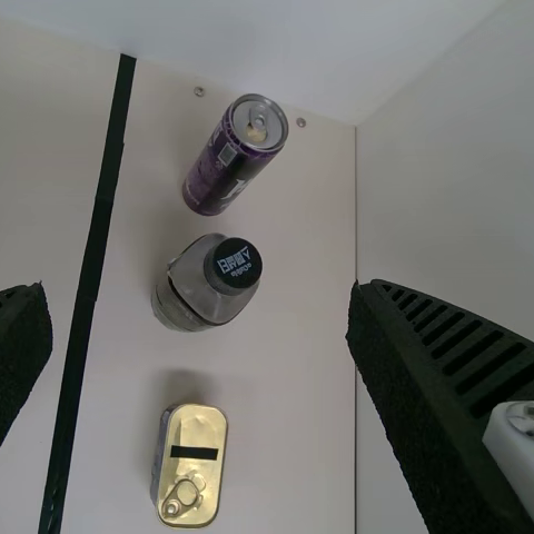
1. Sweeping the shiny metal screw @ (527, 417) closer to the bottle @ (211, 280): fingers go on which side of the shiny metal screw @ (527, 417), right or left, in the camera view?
right
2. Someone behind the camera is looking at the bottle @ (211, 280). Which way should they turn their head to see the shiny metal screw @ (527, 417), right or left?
right
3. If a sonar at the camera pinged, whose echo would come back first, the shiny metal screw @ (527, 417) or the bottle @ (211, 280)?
the shiny metal screw
